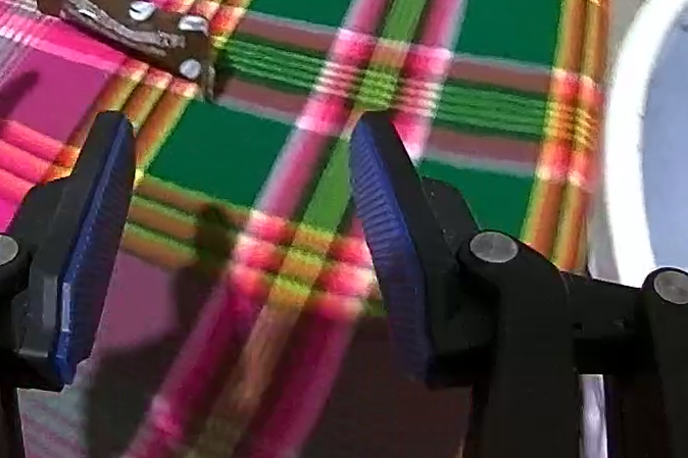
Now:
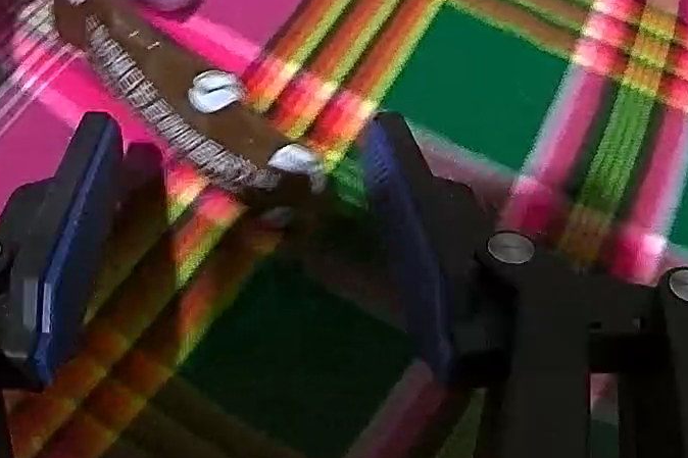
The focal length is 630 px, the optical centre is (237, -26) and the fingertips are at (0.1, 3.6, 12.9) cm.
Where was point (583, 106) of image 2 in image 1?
out of view
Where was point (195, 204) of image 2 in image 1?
[141, 79]
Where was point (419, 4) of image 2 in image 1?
out of view
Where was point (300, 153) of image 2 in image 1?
[193, 19]
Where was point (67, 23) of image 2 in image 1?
out of view
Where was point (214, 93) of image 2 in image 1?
[141, 11]
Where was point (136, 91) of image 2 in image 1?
[95, 18]
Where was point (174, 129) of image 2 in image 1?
[120, 30]
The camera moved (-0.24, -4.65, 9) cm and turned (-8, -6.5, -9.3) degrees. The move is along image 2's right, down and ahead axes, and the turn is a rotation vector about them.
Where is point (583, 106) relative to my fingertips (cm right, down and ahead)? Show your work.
In image 1: out of view, so can't triangulate
Depth ~ 12.9 cm
Right of the camera ~ 8.1 cm
Down from the camera ~ 3.1 cm
Offset = (right, down, depth) - fingertips = (8.1, 3.1, 12.9) - (0.1, 3.6, 12.9) = (8.0, -0.5, 0.0) cm
Between the fingers? no
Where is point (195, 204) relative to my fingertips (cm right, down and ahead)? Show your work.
In image 1: (141, 79)
Lens distortion: small
With the camera's turn undone = (141, 79) rotated by (8, 6.5, 9.3) degrees = (205, -21)
Disparity in y = -21 - 204 = -225 px
Pixels from centre = -21 - (-26) = 5 px
Depth = (focal length * move down - pixels from centre * move ahead) / disparity = (630 * (-4.65) - 5 * 9) / (-225) = (-2929.5 - 45) / (-225) = -2974.5 / (-225) = 13.2 cm
Right of the camera ~ -0.9 cm
Down from the camera ~ 5.1 cm
Offset = (right, down, depth) - fingertips = (-0.9, 5.1, 13.2) - (0.1, 3.6, 12.9) = (-1.0, 1.5, 0.3) cm
Between the fingers? maybe
